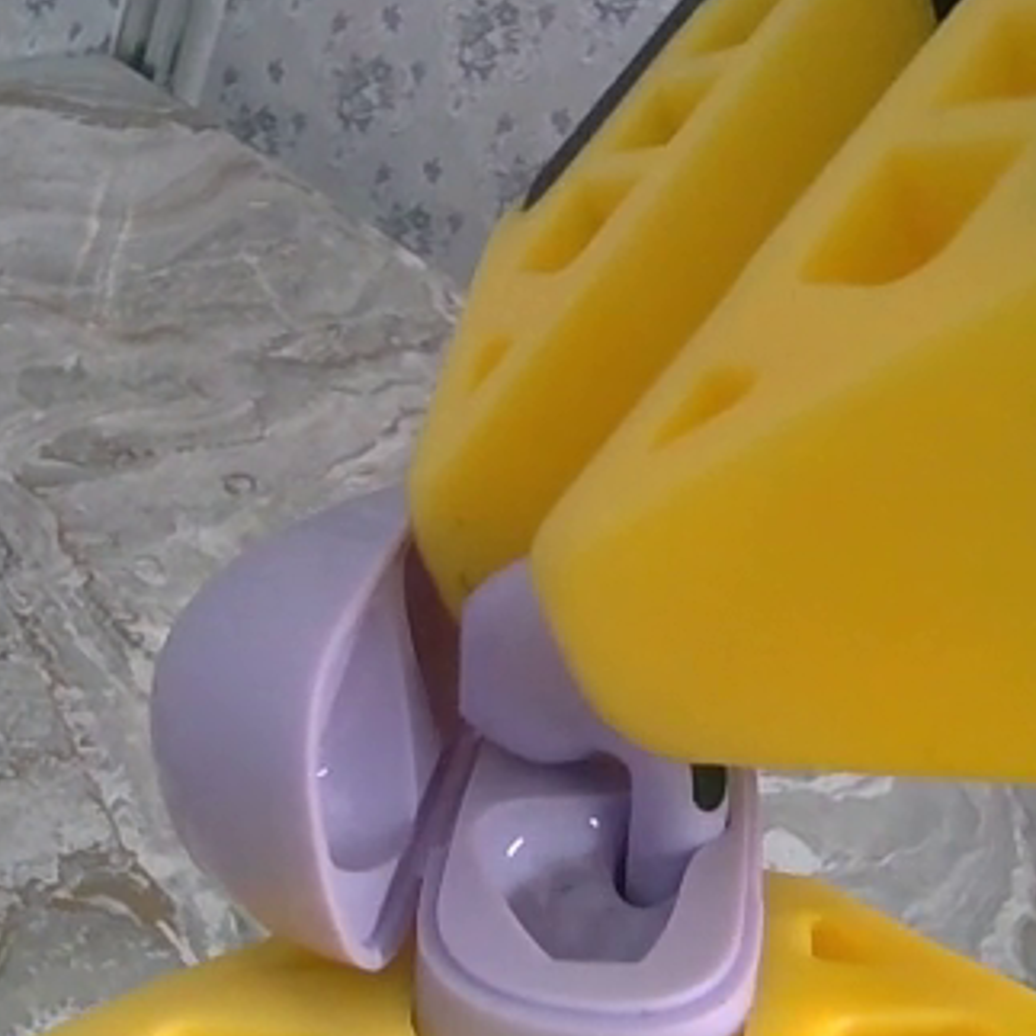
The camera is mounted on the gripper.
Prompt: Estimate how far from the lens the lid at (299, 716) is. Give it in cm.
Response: From the look of it, the lid at (299, 716) is 6.5 cm from the camera.

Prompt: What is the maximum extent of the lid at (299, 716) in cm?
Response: The longest visible dimension of the lid at (299, 716) is 2.5 cm.

